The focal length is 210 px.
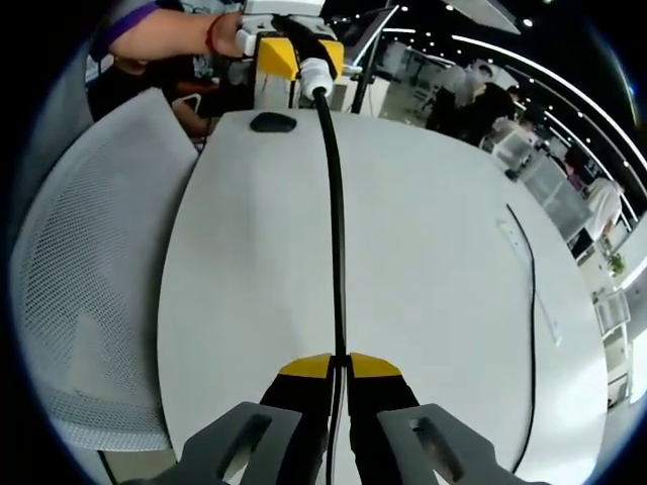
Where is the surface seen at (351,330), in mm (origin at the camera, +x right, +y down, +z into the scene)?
(17, 73, 187)

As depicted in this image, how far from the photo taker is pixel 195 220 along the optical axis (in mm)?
223

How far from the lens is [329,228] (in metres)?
0.254

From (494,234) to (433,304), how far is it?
0.830 feet

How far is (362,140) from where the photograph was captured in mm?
425

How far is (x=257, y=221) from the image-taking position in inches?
9.43

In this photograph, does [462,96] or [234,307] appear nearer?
[234,307]

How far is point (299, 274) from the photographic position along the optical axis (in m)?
0.211

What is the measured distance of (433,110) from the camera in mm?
2426

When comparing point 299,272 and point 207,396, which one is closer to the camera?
point 207,396

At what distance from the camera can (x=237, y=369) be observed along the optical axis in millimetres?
146

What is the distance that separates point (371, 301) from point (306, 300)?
0.211 feet

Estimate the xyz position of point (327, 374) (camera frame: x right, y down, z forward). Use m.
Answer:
(-0.003, 0.053, 0.083)

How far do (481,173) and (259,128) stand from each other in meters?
0.630

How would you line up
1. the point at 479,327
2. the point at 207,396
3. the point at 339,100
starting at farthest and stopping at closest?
the point at 339,100
the point at 479,327
the point at 207,396

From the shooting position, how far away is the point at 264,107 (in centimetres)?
142.0

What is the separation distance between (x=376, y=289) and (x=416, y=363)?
88mm
